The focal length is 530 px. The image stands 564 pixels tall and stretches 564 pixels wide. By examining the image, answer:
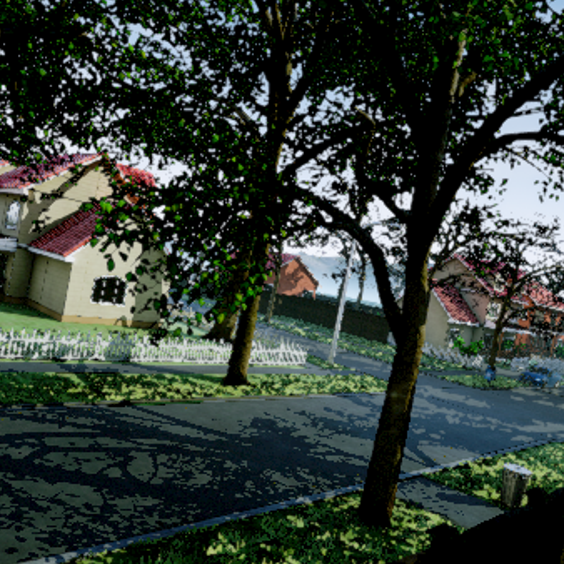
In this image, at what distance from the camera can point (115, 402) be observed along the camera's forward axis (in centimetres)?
1595

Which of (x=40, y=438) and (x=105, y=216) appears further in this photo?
(x=40, y=438)

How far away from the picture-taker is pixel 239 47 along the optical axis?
22.2m

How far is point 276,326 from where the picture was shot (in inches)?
1833

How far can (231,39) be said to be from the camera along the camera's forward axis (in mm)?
22204

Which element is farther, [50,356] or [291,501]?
[50,356]

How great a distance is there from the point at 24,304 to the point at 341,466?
2281 centimetres

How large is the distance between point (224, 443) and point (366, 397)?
11.1 m

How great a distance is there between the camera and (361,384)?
2677cm

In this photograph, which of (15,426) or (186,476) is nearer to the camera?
(186,476)

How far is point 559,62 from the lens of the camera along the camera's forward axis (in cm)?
727

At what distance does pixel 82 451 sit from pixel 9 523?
3384mm

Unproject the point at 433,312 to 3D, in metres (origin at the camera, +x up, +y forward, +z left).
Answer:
(-2.81, 49.29, -13.75)

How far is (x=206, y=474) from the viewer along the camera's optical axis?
39.4ft

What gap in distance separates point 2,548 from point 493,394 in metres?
29.9

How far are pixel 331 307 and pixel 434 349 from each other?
11.6 meters

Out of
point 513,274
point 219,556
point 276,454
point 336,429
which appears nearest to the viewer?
point 219,556

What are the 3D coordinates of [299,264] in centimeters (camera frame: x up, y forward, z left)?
(227, 6860, -218)

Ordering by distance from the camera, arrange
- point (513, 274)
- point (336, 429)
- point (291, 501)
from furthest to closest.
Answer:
point (513, 274) → point (336, 429) → point (291, 501)

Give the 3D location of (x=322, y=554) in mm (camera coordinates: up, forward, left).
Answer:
(-4783, 9411, -707)

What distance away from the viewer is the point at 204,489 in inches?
442

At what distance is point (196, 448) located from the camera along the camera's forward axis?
1353 centimetres

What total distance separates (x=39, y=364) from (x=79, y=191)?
52.7 feet
